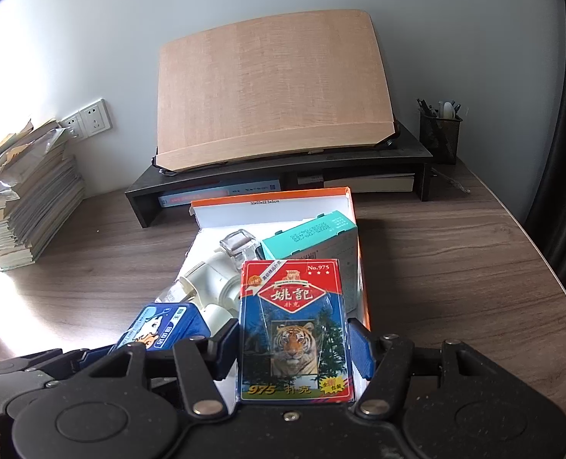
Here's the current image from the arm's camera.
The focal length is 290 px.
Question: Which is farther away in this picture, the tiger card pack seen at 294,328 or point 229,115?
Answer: point 229,115

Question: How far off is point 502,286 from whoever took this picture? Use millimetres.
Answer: 248

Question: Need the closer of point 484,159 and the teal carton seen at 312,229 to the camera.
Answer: teal carton seen at 312,229

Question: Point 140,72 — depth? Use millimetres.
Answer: 494

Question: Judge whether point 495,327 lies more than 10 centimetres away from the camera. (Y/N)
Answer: Y

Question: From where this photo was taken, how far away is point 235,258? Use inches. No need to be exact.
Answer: 12

